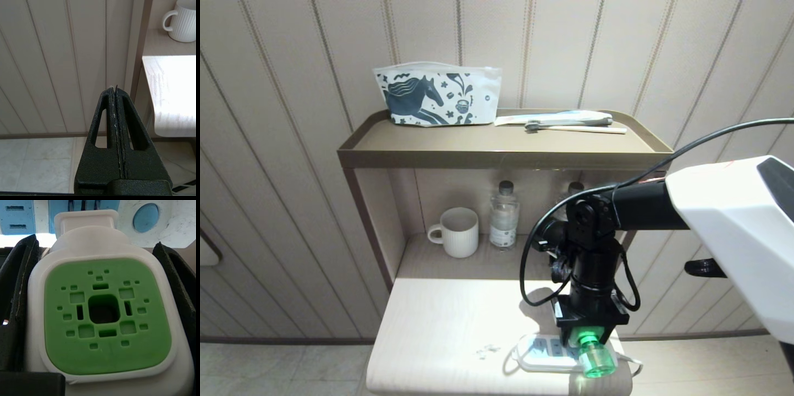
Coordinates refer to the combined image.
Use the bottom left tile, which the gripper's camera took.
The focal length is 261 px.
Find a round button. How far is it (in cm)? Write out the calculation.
Location: (145, 217)
Opposite edges: (133, 218), (158, 218)
Apparent size = 158 - 133 = 25 px
Real size: about 1.7 cm
Depth = focal length * real size / apparent size = 261 * 1.7 / 25 = 17.7 cm
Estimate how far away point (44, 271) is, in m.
0.10
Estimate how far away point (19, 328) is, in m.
0.09
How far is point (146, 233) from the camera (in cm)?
18.5
